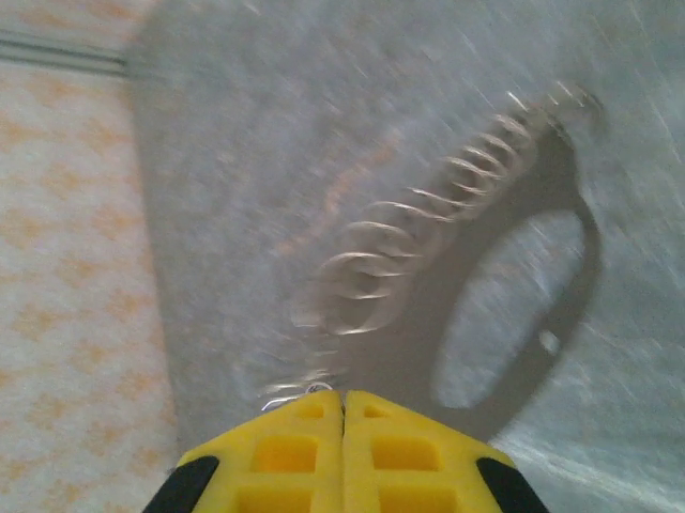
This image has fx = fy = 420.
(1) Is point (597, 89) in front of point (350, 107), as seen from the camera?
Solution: yes
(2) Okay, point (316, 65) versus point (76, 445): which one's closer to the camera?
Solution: point (316, 65)
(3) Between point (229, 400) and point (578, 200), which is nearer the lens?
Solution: point (578, 200)
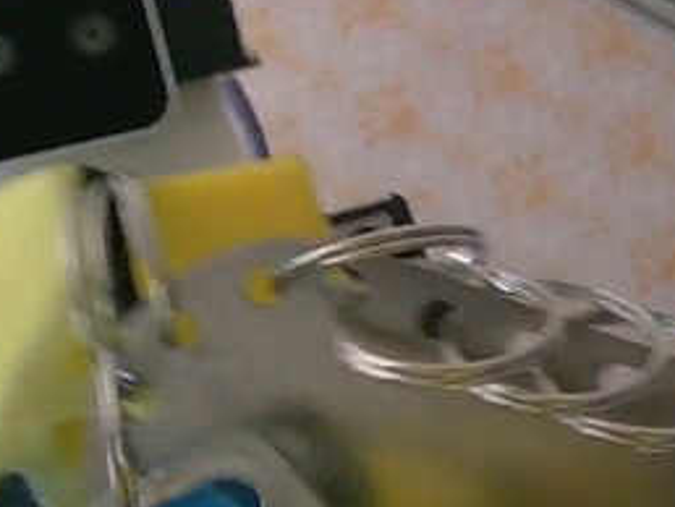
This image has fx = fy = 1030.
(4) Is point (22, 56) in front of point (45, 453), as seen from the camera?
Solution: no
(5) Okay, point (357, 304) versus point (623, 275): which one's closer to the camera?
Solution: point (357, 304)
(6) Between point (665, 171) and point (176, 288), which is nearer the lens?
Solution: point (176, 288)
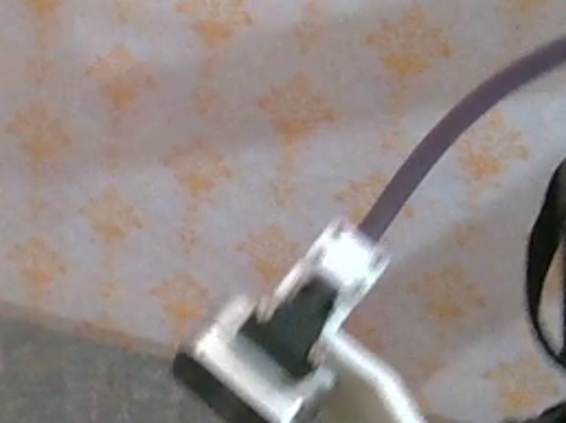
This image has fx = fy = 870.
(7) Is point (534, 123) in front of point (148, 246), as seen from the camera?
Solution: yes
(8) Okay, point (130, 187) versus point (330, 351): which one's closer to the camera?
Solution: point (330, 351)
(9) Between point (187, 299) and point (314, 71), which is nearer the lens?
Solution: point (314, 71)
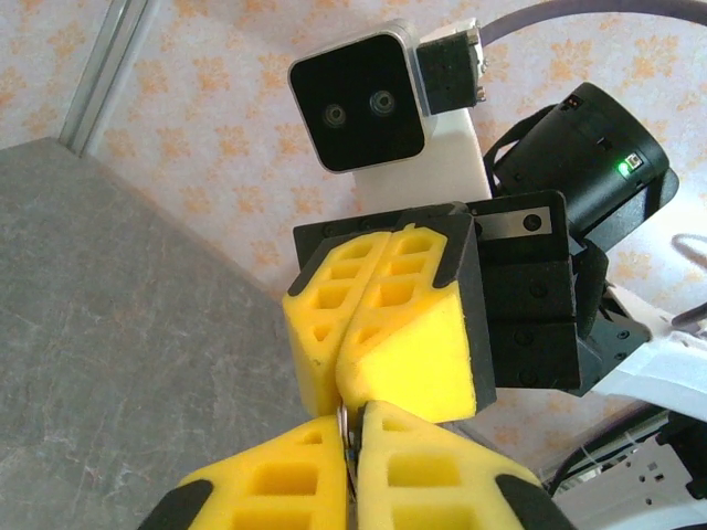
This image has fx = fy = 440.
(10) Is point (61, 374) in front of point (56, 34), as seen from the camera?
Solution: yes
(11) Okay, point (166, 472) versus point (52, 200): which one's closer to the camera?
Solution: point (166, 472)
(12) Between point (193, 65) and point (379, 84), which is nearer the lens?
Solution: point (379, 84)
